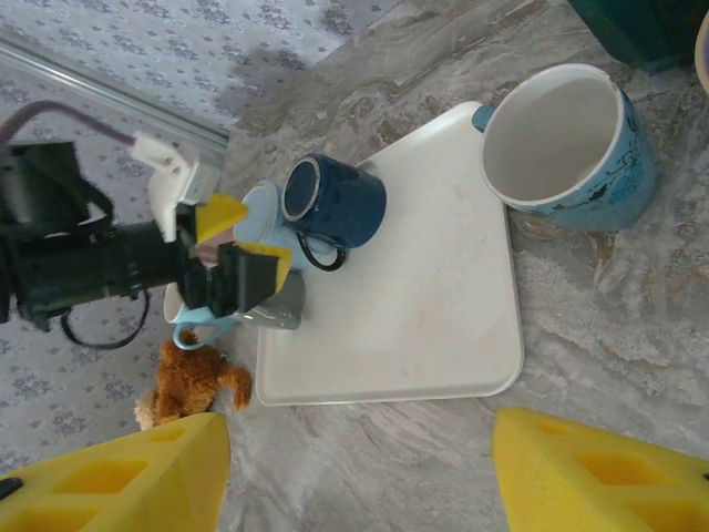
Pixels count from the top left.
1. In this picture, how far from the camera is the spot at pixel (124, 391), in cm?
77 cm.
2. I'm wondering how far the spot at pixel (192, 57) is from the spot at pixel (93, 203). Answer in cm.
48 cm.
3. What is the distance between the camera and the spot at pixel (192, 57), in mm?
698 mm.
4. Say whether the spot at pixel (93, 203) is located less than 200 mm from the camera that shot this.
No.
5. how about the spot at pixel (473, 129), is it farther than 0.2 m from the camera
Yes.
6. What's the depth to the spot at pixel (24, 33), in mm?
685 mm.
